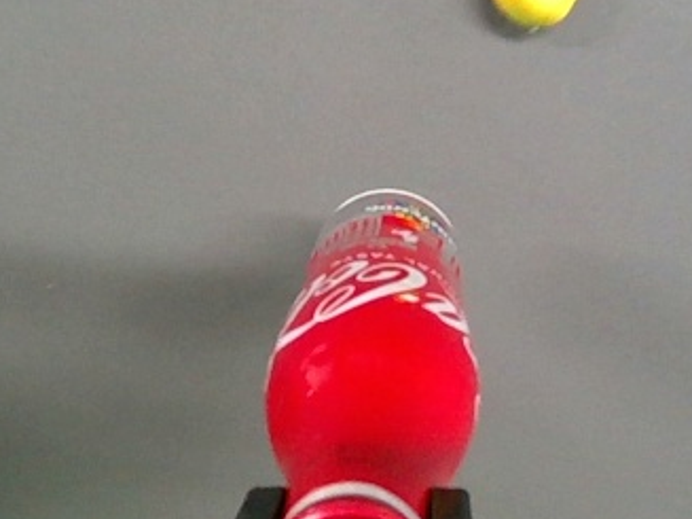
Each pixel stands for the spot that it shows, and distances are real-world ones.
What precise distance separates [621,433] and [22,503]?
0.350 m

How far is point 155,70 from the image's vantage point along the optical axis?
410 millimetres

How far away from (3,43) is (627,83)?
30.9cm

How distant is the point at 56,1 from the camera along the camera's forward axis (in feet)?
1.321

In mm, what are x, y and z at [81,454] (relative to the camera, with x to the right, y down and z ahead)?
(-151, 112, 477)

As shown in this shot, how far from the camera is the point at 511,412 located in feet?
1.490

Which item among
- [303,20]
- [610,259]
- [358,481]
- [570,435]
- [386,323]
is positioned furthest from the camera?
[570,435]

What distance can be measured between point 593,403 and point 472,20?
21.9 cm

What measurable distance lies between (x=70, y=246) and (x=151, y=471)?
0.454 feet

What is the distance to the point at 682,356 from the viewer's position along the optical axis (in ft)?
1.440

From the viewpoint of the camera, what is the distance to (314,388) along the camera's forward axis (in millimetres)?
173

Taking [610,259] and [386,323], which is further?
[610,259]

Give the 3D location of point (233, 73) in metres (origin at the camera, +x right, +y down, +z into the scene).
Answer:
(-0.055, -0.092, 0.408)

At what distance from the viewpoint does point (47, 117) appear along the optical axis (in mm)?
420

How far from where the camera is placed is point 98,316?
0.451 m

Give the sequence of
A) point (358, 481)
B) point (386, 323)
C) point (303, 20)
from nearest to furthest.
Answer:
point (358, 481) < point (386, 323) < point (303, 20)

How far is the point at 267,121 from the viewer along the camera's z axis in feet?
1.359

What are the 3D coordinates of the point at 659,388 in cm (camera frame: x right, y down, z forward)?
(17.5, 7.2, 44.5)

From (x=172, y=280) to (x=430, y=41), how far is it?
0.184 m

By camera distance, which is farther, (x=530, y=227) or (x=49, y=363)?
(x=49, y=363)

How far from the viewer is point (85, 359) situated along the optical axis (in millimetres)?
459

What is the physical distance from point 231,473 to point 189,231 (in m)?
0.145

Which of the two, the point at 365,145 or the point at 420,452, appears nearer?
the point at 420,452
